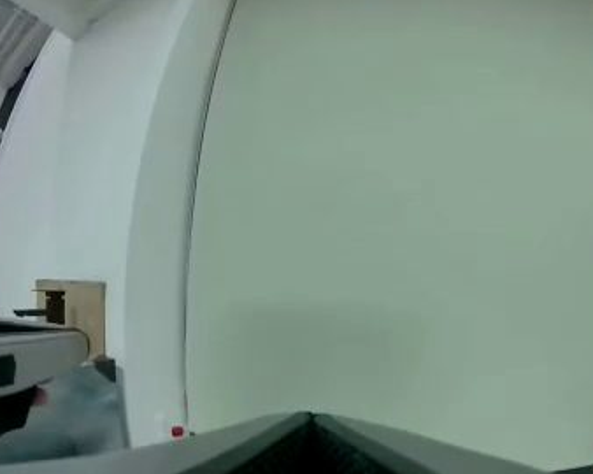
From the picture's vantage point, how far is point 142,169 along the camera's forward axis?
28.17 inches

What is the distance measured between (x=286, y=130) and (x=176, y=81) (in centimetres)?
43.3

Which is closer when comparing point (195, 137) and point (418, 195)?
point (418, 195)

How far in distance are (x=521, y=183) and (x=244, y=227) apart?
2.533 ft

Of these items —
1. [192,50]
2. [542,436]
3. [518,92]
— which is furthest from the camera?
[192,50]

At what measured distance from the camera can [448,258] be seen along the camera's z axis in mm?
582

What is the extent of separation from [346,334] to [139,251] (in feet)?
1.979

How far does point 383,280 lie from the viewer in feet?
2.051

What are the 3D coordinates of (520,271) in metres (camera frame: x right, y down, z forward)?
(0.537, 0.063, 0.514)

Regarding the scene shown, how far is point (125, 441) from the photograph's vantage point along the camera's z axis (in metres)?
0.522

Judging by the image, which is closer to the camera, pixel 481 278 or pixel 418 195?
pixel 481 278

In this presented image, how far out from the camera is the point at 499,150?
592 millimetres

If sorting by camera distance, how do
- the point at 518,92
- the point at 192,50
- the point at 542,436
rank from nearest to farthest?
the point at 542,436 < the point at 518,92 < the point at 192,50

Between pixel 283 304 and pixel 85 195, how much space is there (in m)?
0.780

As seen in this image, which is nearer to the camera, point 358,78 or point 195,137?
point 358,78

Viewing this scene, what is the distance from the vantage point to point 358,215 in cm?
68.2

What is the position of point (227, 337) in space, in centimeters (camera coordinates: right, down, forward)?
(-21.0, 29.4, 73.7)

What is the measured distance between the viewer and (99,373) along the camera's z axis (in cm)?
51.3

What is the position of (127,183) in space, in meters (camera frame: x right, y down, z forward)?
(-0.489, -0.168, 0.714)

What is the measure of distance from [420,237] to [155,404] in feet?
2.878

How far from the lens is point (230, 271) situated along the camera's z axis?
77.9 centimetres

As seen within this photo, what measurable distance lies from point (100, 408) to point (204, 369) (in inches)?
12.73

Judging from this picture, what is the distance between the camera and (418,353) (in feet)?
1.822
